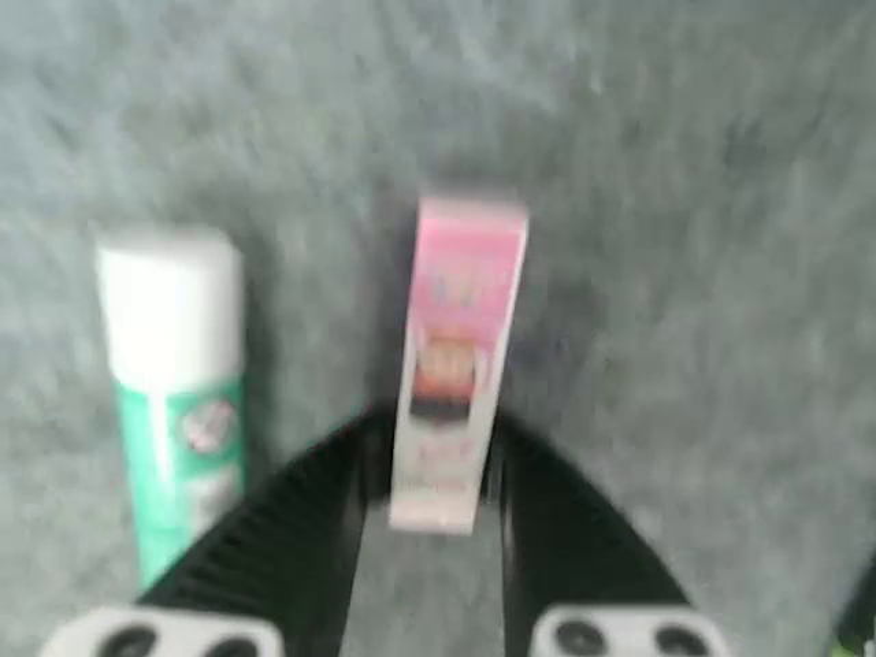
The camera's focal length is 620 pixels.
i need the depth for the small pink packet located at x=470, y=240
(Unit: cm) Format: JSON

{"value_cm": 8.9}

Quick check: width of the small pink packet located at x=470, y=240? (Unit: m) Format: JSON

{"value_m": 0.016}

